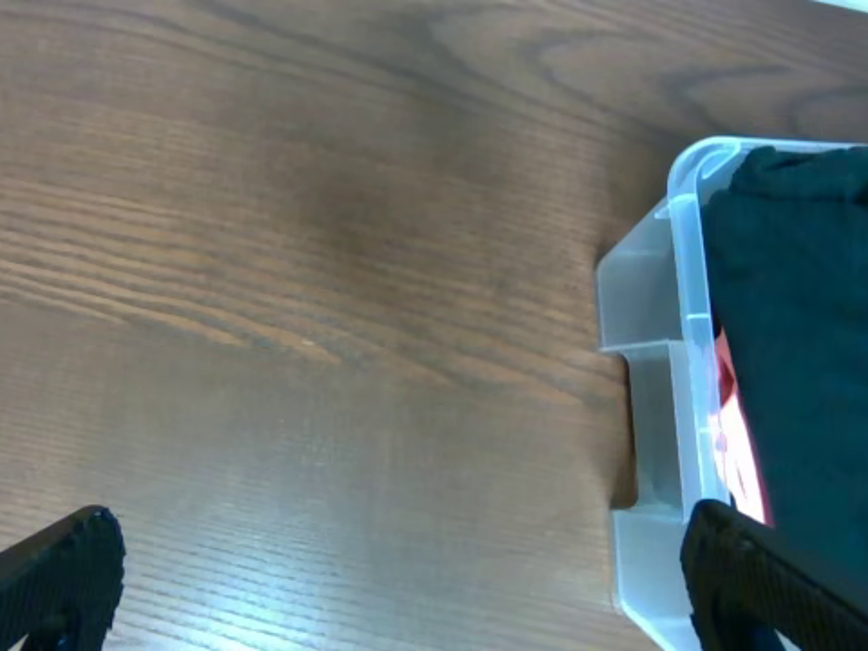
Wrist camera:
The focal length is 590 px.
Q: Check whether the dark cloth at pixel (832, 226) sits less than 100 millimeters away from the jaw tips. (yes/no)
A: No
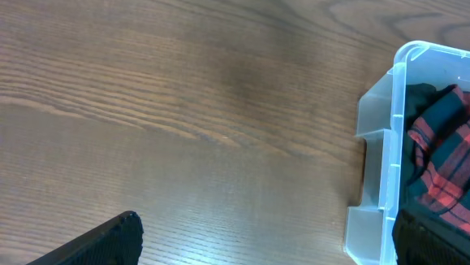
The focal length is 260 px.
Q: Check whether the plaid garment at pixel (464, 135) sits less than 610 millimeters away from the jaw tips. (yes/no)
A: Yes
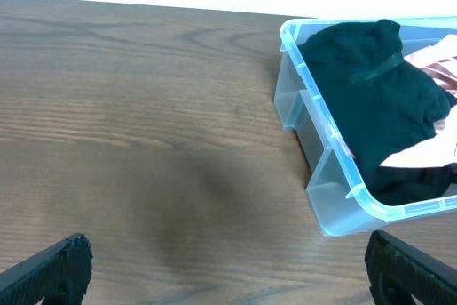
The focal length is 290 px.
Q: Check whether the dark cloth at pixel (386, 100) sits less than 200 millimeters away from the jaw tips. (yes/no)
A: No
